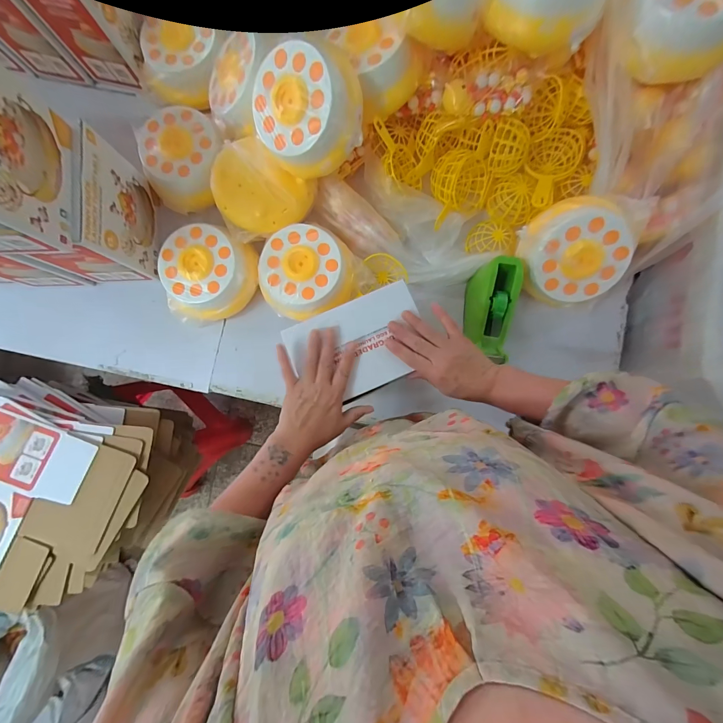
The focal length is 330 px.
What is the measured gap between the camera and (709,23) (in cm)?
42.0

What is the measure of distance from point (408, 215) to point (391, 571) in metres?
0.60

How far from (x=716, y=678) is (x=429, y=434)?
0.674ft

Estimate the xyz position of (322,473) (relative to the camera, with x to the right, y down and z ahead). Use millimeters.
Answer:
(-38, 111, 324)

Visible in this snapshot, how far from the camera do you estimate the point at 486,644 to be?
0.16 m

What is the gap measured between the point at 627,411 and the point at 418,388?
35.6cm

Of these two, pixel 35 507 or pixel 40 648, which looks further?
pixel 40 648

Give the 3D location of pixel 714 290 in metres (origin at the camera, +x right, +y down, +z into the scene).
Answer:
(0.596, -0.119, 0.551)

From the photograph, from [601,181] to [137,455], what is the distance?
996 millimetres

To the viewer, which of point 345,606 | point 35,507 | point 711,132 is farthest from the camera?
point 35,507

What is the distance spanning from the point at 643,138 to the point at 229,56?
69.1 cm

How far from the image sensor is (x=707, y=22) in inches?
16.54

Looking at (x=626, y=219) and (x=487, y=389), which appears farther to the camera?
(x=626, y=219)

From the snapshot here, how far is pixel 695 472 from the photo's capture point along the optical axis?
0.889 ft

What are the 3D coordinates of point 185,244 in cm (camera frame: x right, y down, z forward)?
(-31.8, -21.2, 59.0)

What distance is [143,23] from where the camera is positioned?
57.9cm

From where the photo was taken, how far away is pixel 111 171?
21.23 inches

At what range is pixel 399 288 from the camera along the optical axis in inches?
18.64

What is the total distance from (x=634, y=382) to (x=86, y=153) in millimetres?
798

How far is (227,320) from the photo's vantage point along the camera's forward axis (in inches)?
26.45

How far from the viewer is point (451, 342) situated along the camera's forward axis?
45.0 cm

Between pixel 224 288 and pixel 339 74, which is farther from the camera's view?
pixel 224 288

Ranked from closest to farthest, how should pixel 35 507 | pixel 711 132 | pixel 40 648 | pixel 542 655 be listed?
pixel 542 655 → pixel 711 132 → pixel 35 507 → pixel 40 648
